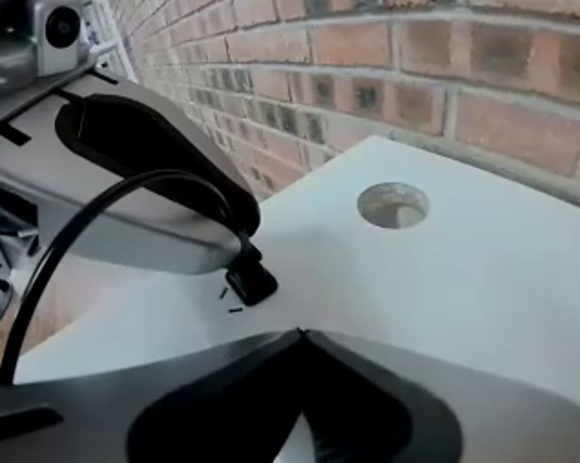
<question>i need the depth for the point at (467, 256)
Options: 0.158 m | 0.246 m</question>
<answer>0.158 m</answer>
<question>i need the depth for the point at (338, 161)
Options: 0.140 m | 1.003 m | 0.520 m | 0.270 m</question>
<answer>0.270 m</answer>
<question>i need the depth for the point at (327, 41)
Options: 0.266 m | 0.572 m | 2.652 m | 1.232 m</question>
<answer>0.266 m</answer>
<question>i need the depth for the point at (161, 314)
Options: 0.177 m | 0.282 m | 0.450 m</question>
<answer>0.177 m</answer>
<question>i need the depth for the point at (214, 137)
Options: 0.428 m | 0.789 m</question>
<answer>0.789 m</answer>
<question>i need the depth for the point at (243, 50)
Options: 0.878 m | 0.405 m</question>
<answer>0.405 m</answer>
